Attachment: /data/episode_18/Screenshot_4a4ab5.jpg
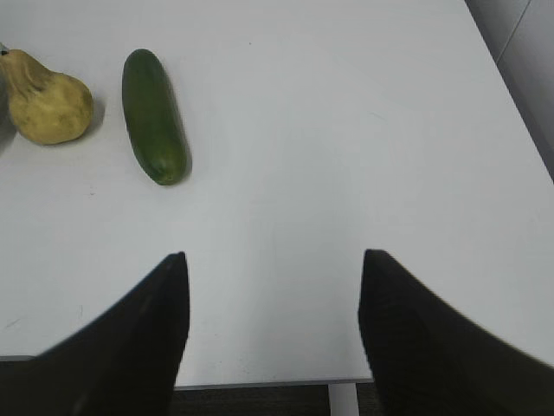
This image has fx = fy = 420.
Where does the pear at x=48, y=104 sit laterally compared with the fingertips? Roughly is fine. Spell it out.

left: twenty centimetres

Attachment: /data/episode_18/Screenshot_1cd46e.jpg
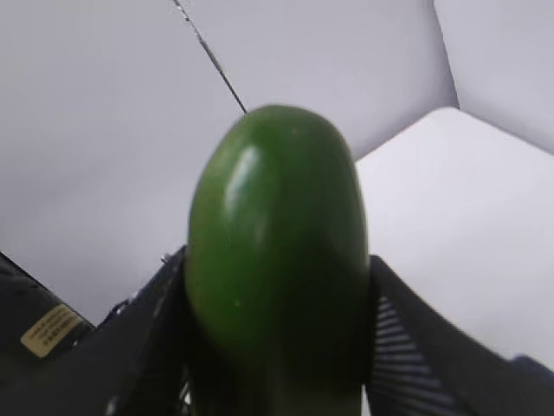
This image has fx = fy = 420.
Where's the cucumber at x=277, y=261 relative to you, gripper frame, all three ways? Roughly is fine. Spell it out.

right: zero centimetres, up: three centimetres and back: three centimetres

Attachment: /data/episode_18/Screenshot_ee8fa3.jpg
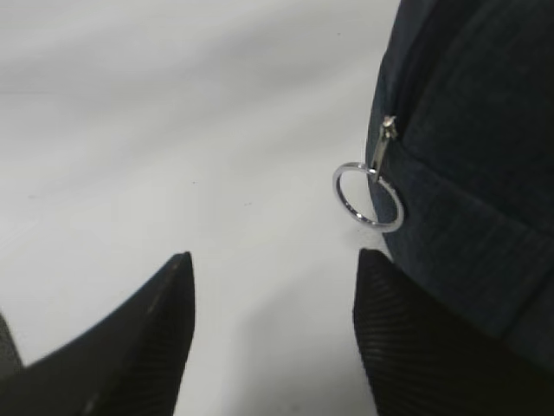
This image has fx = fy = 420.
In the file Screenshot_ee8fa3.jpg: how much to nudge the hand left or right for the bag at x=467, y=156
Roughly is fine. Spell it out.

right: five centimetres

